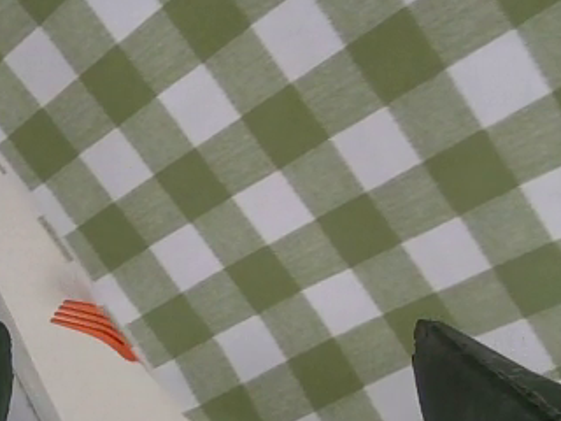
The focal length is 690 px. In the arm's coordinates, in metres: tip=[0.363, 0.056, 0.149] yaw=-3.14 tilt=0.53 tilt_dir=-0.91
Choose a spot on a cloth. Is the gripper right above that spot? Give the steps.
Cloth: pixel (326, 90)
Where the gripper would land: (331, 154)
Error right in the picture ≈ -0.003 m
Error up in the picture ≈ 0.025 m
Picture right, in the arm's axes = (cos(yaw), sin(yaw)) = (cos(-3.14), sin(-3.14)) = (-1.000, -0.002)
Picture up, in the arm's axes = (-sin(yaw), cos(yaw)) = (0.002, -1.000)
Move = error right * picture right + error up * picture up = -0.003 * (-1.000, -0.002) + 0.025 * (0.002, -1.000) = (0.003, -0.025) m
New position = tip + move = (0.363, 0.056) + (0.003, -0.025) = (0.366, 0.031) m
Length of the move = sqrt(0.003^2 + (-0.025)^2) = 0.025 m
Lined up (within 0.02 m)? 0.025 >= 0.02, so no
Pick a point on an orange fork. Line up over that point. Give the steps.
Orange fork: pixel (78, 314)
Where the gripper would land: (331, 154)
Error right in the picture ≈ -0.116 m
Error up in the picture ≈ -0.091 m
Picture right, in the arm's axes = (cos(yaw), sin(yaw)) = (cos(-3.14), sin(-3.14)) = (-1.000, -0.002)
Picture up, in the arm's axes = (-sin(yaw), cos(yaw)) = (0.002, -1.000)
Move = error right * picture right + error up * picture up = -0.116 * (-1.000, -0.002) + (-0.091) * (0.002, -1.000) = (0.116, 0.091) m
New position = tip + move = (0.363, 0.056) + (0.116, 0.091) = (0.479, 0.147) m
Length of the move = sqrt(0.116^2 + 0.091^2) = 0.147 m
Lined up before moving (within 0.02 m)? 0.147 >= 0.02, so no
